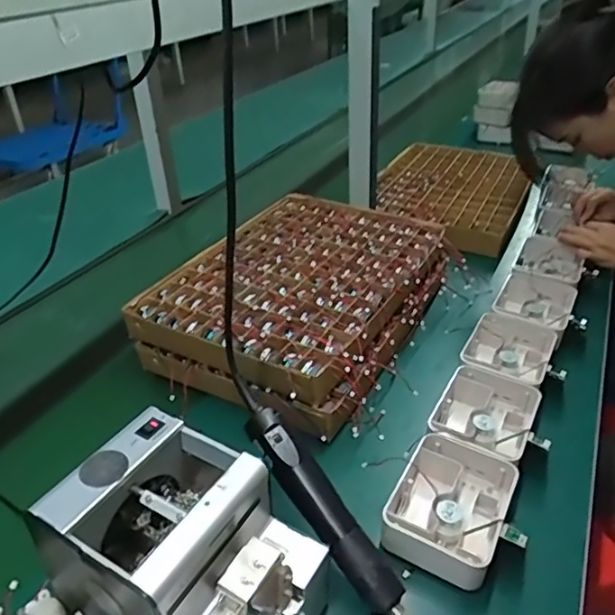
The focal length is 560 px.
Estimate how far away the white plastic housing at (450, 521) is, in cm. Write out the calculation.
Edge pixels: (475, 448), (423, 569)
Real size ≈ 12.7 cm
Size in the image = √((475 - 423)² + (569 - 448)²) = 132 px
Distance from the camera = focal length · real size / size in the image = 560 · 12.7 / 132 = 53.9 cm
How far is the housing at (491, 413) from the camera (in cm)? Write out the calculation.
Edge pixels: (440, 397), (531, 433)
Real size ≈ 11.1 cm
Size in the image = √((531 - 440)² + (433 - 397)²) = 98 px
Distance from the camera = focal length · real size / size in the image = 560 · 11.1 / 98 = 63.4 cm
